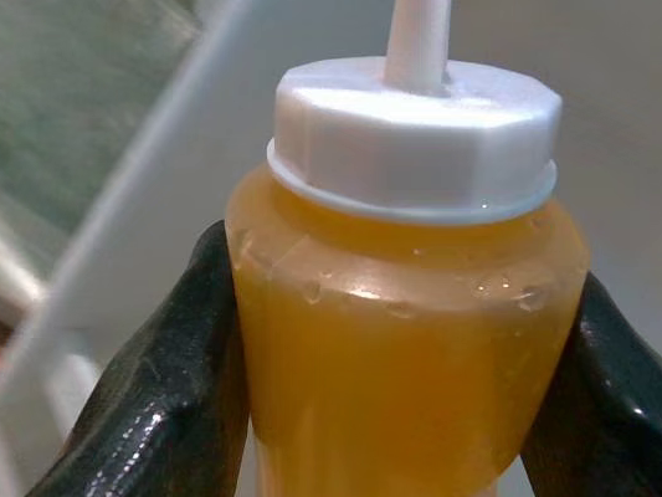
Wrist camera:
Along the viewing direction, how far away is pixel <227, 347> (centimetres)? 6.4
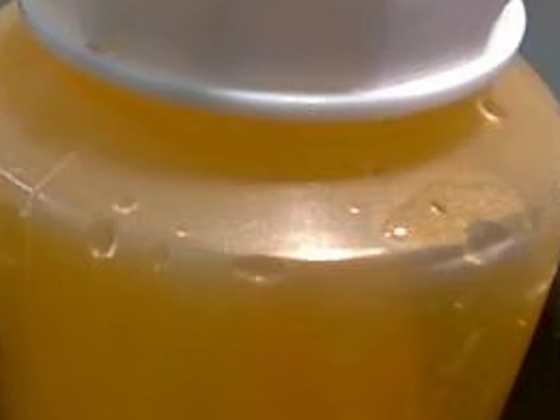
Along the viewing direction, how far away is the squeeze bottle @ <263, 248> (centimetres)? 5.5
